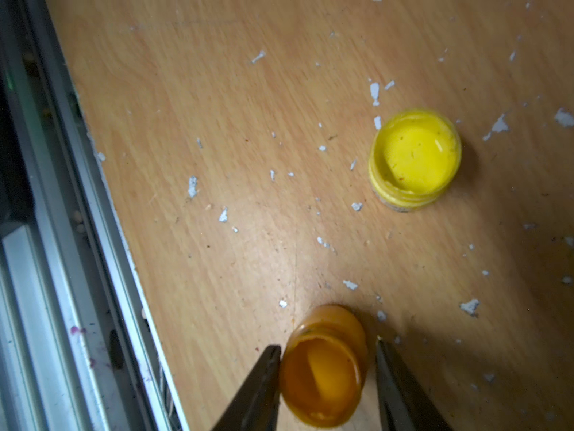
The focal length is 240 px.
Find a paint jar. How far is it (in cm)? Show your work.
Pixel: (323, 361)
Endpoints: (283, 354), (365, 376)
Apparent size = sqrt((365 - 283)^2 + (376 - 354)^2) = 85 px
Actual size: about 3.0 cm
Depth = focal length * actual size / apparent size = 240 * 3.0 / 85 = 8.5 cm
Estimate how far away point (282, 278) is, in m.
0.126
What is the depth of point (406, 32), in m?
0.123
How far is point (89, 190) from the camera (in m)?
0.175
